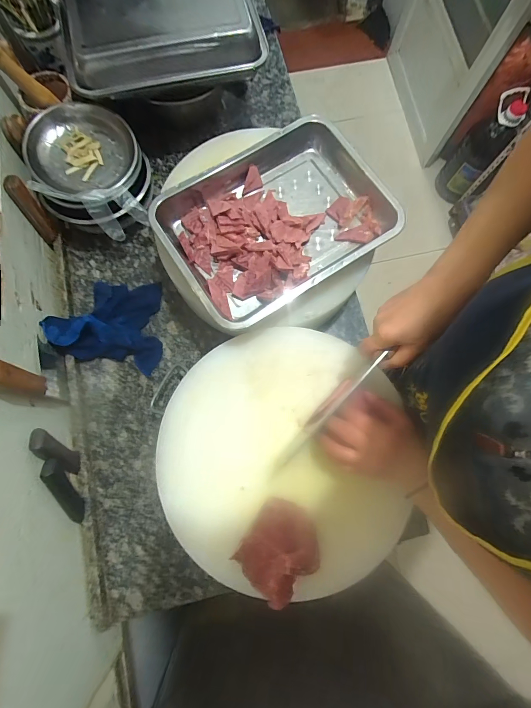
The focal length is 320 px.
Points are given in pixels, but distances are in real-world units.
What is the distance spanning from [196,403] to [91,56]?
0.577 metres

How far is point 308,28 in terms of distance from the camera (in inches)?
72.57

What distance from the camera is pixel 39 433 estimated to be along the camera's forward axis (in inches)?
17.13

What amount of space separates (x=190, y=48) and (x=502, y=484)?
730mm

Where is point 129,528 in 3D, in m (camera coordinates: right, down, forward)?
(-0.221, 0.283, 0.529)

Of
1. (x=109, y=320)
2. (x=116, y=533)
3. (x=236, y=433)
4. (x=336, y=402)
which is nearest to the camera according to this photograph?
(x=336, y=402)

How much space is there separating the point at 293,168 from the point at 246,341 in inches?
12.87

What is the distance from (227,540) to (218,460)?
102 millimetres

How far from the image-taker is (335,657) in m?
0.585

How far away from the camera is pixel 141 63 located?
1.740 feet

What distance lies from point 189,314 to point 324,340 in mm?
263

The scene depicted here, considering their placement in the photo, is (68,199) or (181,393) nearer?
(181,393)

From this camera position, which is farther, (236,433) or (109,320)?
(109,320)

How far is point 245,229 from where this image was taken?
1.721ft

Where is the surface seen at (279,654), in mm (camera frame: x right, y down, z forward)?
(26, 559, 605)

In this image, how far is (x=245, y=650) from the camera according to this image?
2.053 feet

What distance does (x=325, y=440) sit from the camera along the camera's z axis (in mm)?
426

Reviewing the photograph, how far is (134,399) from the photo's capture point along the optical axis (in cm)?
57.3

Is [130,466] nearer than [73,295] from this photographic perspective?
Yes

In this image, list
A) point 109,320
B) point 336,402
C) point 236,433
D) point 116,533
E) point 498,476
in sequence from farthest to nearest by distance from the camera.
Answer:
1. point 109,320
2. point 116,533
3. point 236,433
4. point 336,402
5. point 498,476

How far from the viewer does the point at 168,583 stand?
51.3 centimetres

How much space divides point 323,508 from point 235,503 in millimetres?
122

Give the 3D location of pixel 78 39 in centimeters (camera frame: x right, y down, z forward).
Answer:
(-29.7, -50.0, 51.7)
